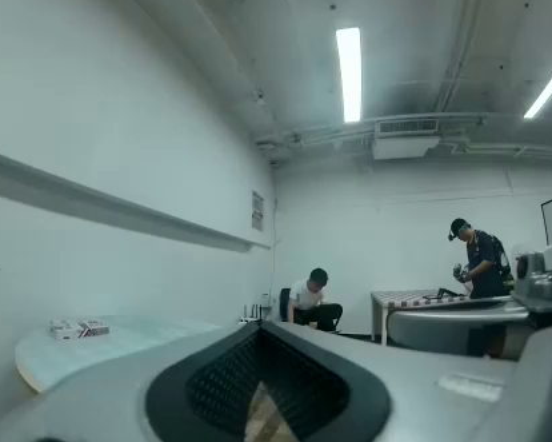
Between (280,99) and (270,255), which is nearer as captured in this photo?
(280,99)

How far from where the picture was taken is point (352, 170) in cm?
321.8

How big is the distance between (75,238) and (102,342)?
645 mm

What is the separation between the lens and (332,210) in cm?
319.2

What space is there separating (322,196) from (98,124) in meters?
3.03

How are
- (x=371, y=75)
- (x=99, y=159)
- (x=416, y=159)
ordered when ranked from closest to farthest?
1. (x=99, y=159)
2. (x=371, y=75)
3. (x=416, y=159)

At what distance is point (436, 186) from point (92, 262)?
412.9 cm

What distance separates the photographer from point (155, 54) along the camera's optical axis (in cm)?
119.6

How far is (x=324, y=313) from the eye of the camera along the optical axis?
5.650 ft

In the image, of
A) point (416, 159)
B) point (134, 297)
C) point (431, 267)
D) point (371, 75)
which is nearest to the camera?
point (134, 297)

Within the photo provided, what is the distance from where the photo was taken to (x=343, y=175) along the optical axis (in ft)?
10.66

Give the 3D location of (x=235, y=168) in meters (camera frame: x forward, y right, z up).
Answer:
(2.358, -0.483, 0.634)

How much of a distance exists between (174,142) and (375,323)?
10.805 ft

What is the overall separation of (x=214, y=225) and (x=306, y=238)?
1.73 meters

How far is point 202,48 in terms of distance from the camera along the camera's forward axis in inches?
58.46

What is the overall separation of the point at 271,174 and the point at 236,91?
1.67m

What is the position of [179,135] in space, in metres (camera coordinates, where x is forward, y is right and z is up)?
(1.490, -0.790, 0.724)

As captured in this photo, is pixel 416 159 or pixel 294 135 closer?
pixel 294 135

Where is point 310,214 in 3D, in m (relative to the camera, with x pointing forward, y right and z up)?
(3.287, 0.556, 0.110)

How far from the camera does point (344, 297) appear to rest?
285.4 centimetres

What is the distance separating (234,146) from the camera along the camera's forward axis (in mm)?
2360

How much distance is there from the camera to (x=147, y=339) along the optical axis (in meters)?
0.72

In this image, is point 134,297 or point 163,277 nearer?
point 134,297
